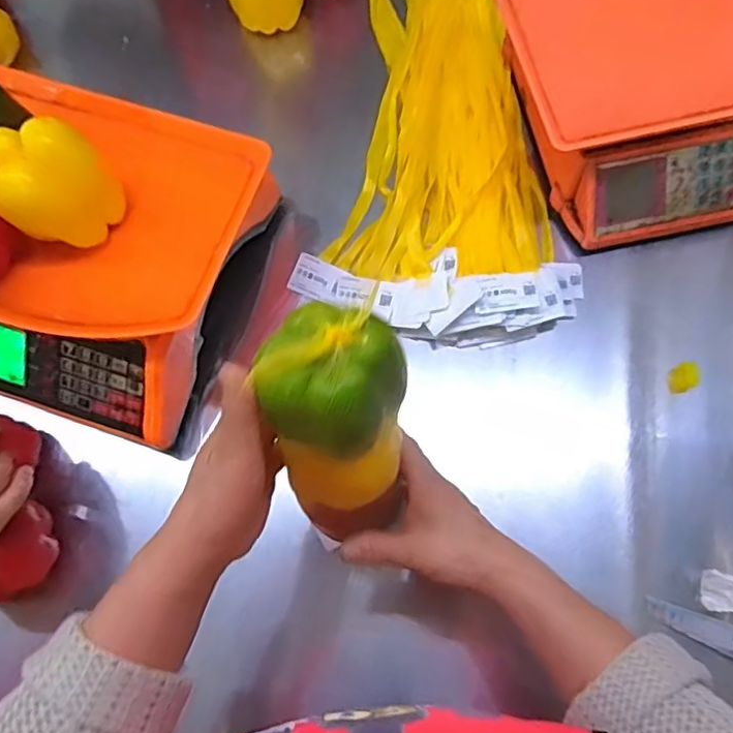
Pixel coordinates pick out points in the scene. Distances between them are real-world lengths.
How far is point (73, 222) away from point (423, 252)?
312mm

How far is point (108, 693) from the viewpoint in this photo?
337 mm

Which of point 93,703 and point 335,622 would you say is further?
point 335,622

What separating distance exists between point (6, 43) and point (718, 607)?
0.971m

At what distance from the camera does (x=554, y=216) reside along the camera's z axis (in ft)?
2.160

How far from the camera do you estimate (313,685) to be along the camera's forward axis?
0.721 m

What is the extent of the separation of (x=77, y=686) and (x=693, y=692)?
352 millimetres

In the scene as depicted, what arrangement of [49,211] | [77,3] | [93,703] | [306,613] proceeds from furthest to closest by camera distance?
[77,3] > [306,613] > [49,211] > [93,703]

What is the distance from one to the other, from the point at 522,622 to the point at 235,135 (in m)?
0.461

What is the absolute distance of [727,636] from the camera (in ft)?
1.633

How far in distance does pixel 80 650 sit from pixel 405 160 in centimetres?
54.5

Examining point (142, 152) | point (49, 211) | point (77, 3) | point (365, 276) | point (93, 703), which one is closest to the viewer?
point (93, 703)

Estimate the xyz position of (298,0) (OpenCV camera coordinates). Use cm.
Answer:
(-7.7, -43.3, 74.1)

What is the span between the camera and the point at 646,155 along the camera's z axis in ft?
1.873

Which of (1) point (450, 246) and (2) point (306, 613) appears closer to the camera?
(1) point (450, 246)

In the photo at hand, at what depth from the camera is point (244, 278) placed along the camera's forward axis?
0.662 metres

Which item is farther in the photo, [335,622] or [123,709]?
[335,622]

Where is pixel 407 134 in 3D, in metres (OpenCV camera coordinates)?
(0.049, -0.261, 0.688)

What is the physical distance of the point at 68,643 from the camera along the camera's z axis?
34.6 centimetres

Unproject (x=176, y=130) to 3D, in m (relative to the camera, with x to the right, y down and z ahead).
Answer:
(-0.166, -0.209, 0.563)

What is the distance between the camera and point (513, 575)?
1.342ft

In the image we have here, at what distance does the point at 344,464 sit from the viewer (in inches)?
14.98

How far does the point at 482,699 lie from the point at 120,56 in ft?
3.199
